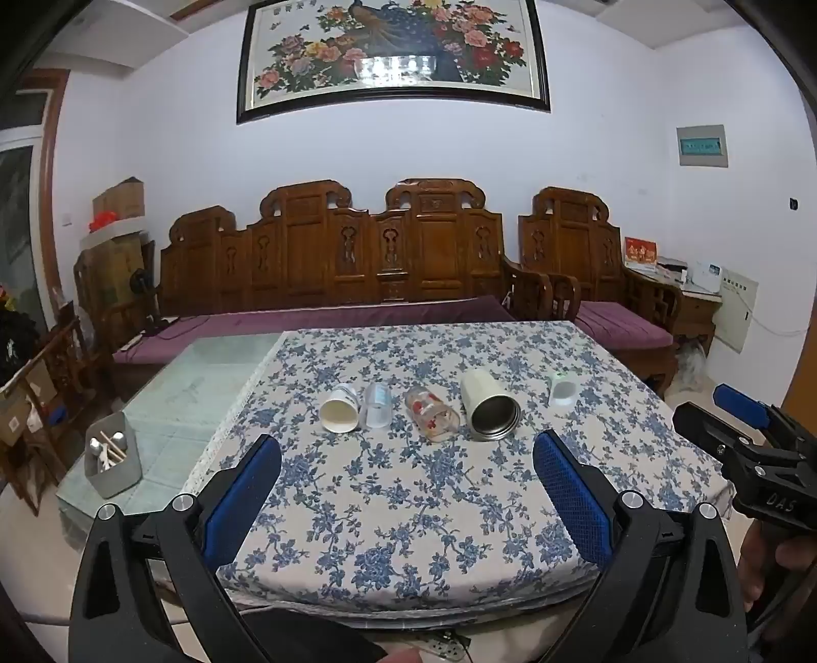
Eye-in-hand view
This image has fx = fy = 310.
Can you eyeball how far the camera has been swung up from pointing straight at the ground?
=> 67°
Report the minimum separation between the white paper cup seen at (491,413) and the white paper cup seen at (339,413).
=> 18.0 centimetres
